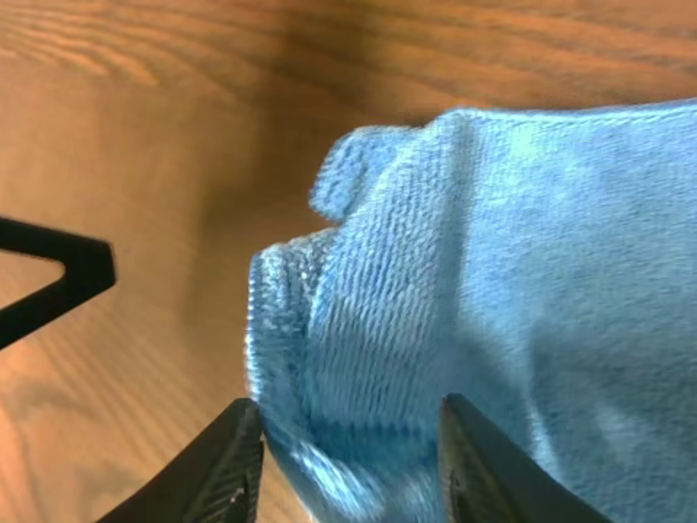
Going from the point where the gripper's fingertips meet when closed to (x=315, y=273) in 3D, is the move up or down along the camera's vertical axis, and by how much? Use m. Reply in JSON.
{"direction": "up", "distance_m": 0.031}

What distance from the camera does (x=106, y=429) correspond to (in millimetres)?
242

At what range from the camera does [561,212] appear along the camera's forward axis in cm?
13.6

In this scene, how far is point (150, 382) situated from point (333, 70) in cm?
17.3

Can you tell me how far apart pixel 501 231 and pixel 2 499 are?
0.330 meters

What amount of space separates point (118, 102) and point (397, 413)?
27.6 cm

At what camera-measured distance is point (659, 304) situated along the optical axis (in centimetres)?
12.2

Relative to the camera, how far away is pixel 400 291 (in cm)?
13.0

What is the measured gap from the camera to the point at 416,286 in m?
0.131

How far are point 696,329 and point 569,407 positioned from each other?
0.036 m

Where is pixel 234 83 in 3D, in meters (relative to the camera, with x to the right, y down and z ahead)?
(-0.059, -0.092, 0.242)

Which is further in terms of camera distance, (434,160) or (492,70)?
(492,70)

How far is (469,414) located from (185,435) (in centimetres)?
17.0

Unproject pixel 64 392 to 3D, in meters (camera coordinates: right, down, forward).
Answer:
(-0.164, 0.076, 0.268)

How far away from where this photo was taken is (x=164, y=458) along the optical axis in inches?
8.53

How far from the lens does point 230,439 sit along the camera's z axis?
0.243 feet

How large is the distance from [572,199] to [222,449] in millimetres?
115

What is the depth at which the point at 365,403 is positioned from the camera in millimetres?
126

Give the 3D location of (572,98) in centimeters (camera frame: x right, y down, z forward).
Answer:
(7.3, -5.3, 15.3)

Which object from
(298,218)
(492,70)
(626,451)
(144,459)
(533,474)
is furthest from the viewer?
(144,459)

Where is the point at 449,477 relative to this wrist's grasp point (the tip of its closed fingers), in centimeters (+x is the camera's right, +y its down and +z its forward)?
(2.0, 0.5, -0.8)

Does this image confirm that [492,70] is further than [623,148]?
Yes

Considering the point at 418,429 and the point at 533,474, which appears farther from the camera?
the point at 418,429

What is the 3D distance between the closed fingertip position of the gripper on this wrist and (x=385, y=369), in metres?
0.034

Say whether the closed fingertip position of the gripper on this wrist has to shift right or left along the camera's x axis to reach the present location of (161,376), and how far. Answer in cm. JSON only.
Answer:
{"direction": "left", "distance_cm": 8.9}

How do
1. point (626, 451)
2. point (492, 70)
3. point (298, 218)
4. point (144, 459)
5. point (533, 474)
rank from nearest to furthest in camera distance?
point (533, 474) → point (626, 451) → point (492, 70) → point (298, 218) → point (144, 459)

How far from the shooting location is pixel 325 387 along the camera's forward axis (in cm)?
12.7
